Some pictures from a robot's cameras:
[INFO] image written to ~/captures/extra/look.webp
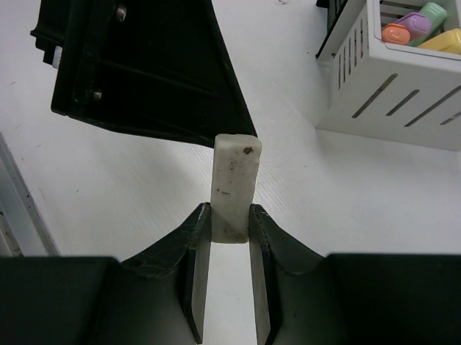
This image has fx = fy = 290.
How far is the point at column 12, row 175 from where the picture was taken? Close to 11.9in.
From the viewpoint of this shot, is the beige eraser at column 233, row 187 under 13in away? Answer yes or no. Yes
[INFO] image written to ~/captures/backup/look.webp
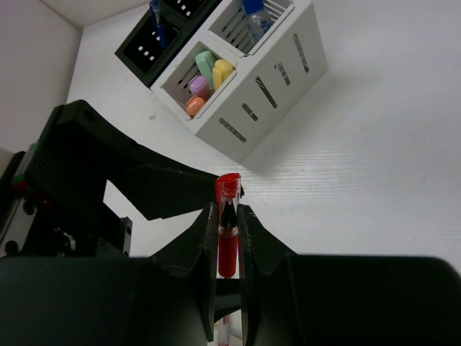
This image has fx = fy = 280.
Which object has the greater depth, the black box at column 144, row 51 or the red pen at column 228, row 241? That's the black box.
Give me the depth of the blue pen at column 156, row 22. Close to 15.4in.
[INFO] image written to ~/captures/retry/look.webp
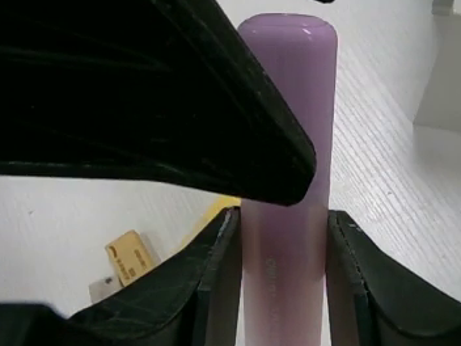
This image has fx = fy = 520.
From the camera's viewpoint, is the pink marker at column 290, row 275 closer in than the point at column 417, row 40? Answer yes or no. Yes
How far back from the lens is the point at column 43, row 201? It's 15.1in away.
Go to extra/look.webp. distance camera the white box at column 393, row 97 It's about 11.1in away.
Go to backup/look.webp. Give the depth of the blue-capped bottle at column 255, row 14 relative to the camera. 13.4in or so.
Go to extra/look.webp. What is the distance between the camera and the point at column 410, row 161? Looks like 13.8in.
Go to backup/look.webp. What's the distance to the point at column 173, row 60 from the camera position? It's about 14.1in away.
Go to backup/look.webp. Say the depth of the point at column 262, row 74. Close to 12.6in.
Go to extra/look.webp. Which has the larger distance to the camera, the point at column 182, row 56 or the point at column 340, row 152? The point at column 340, row 152 lies farther out.
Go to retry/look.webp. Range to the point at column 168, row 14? 2.9in from the camera.
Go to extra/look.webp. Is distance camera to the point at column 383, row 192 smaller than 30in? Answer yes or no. Yes
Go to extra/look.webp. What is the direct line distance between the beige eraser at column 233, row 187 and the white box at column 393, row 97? Straight line: 9.0in.
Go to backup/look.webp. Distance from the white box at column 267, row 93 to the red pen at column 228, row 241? Roughly 9.9in.
